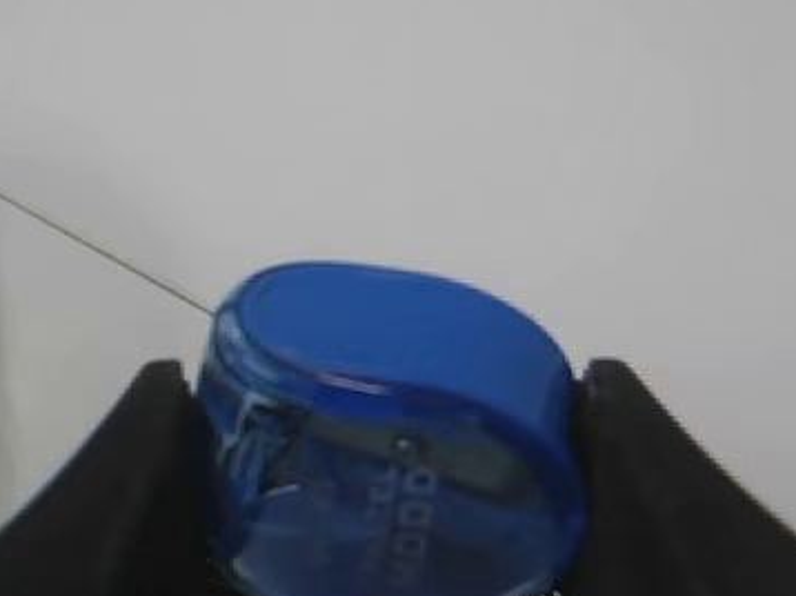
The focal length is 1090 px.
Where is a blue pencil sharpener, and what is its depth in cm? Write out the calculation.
Pixel: (396, 479)
Edge pixels: (212, 442), (568, 442)
Size in pixels = 568 − 212 = 356 px
Actual size ≈ 3.5 cm
Depth = focal length × actual size ÷ size in pixels = 1090 × 3.5 ÷ 356 = 10.7 cm
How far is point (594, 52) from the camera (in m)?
0.482
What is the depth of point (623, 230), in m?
0.386
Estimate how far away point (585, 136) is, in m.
0.429
